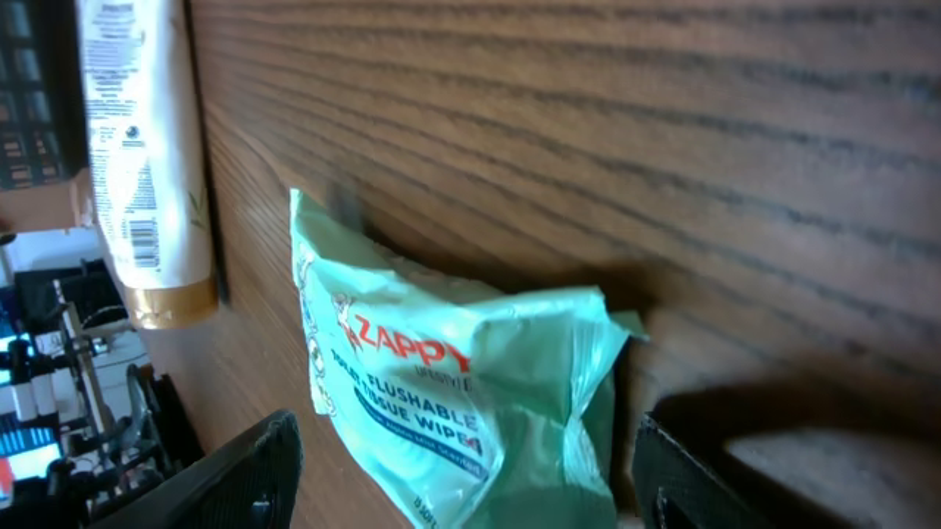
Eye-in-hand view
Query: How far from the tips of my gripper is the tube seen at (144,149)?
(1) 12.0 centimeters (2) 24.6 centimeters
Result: 2
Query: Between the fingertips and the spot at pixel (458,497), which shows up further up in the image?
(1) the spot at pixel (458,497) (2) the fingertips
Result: 2
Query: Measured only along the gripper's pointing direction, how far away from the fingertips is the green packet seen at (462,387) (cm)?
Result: 0.8 centimeters
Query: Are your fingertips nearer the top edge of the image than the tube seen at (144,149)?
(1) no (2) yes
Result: 1
